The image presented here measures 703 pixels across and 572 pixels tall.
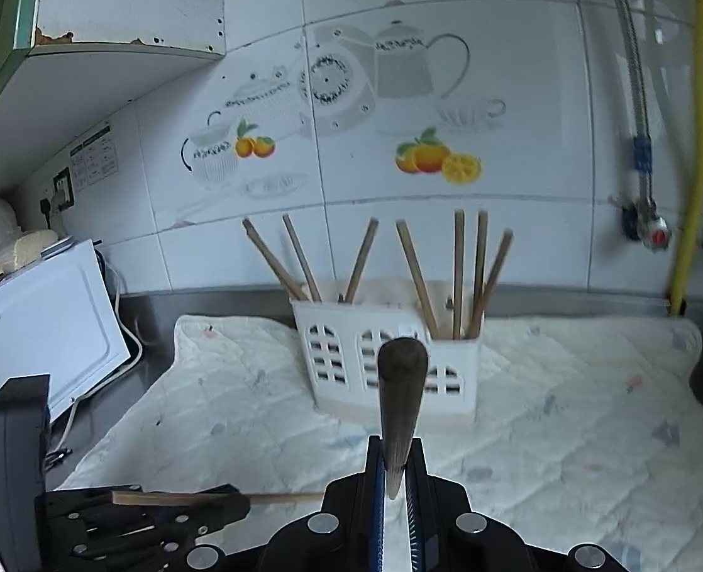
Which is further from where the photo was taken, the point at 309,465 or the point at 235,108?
the point at 235,108

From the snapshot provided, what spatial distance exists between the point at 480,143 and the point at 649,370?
0.347 meters

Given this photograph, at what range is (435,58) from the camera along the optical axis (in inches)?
15.10

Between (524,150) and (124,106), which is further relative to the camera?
(124,106)

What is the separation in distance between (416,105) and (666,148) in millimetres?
295

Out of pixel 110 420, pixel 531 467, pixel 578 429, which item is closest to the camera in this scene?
pixel 531 467

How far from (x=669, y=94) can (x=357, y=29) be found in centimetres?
37.1

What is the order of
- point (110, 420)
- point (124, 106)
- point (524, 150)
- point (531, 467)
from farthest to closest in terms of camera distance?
point (124, 106)
point (110, 420)
point (524, 150)
point (531, 467)

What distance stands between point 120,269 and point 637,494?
88.4 cm

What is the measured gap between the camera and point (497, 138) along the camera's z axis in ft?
1.290

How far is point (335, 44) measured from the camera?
414 mm

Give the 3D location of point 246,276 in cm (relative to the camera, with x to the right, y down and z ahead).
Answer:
(-16.1, -1.8, 58.3)

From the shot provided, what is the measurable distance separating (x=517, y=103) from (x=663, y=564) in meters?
0.466

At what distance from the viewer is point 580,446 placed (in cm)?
31.1

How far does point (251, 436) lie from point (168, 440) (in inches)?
4.69

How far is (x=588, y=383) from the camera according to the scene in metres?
0.394

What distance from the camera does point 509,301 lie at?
43.4 cm

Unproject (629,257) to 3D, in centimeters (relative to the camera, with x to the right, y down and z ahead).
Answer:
(32.7, -4.9, 37.5)

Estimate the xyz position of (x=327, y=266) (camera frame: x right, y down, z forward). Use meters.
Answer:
(-0.033, -0.027, 0.527)

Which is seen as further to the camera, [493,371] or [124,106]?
[124,106]

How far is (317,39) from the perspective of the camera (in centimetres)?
41.8

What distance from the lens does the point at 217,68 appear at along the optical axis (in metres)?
0.473

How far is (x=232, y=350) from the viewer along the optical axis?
0.581 m
